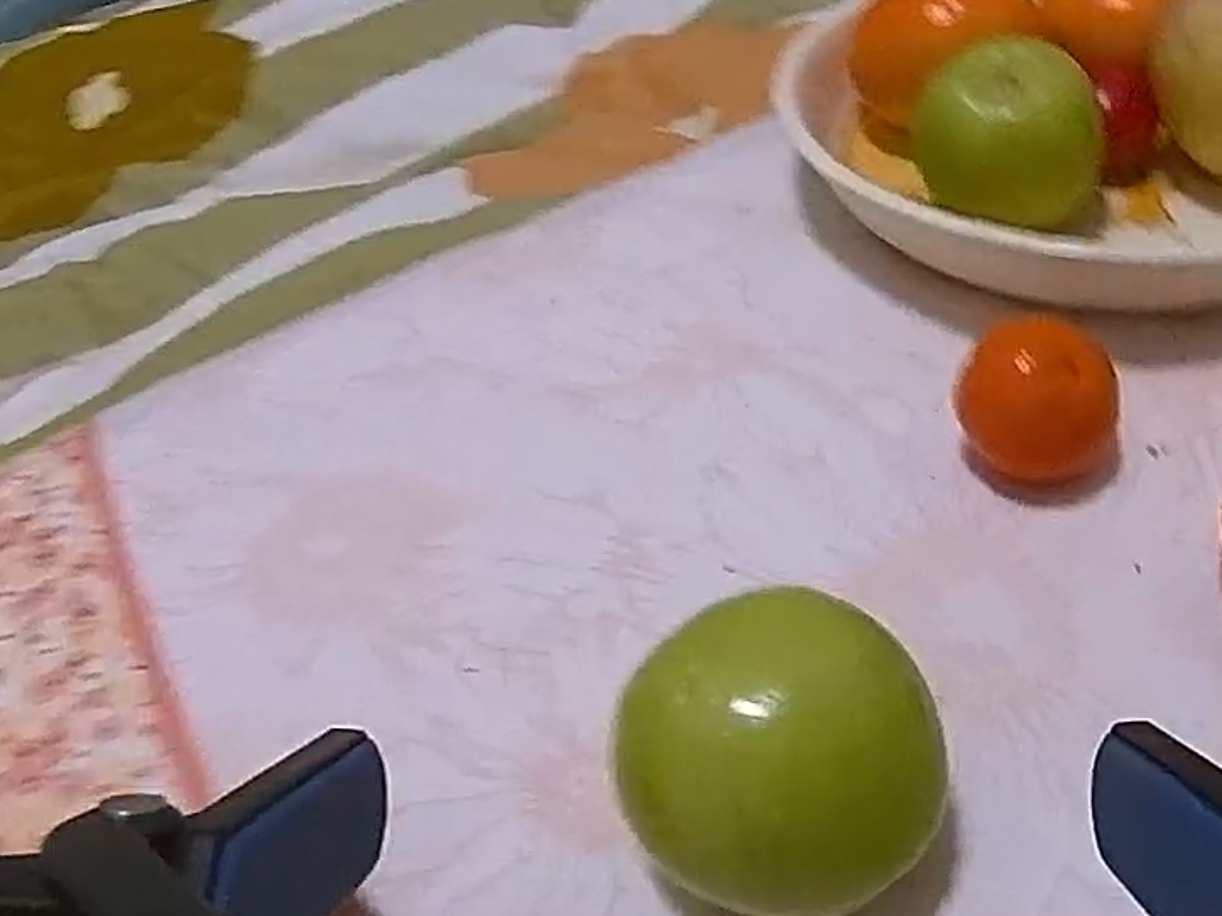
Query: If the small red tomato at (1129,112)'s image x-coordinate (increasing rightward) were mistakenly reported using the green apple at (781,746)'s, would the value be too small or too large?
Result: Too small.
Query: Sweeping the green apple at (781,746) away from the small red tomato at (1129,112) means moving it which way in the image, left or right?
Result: Left.
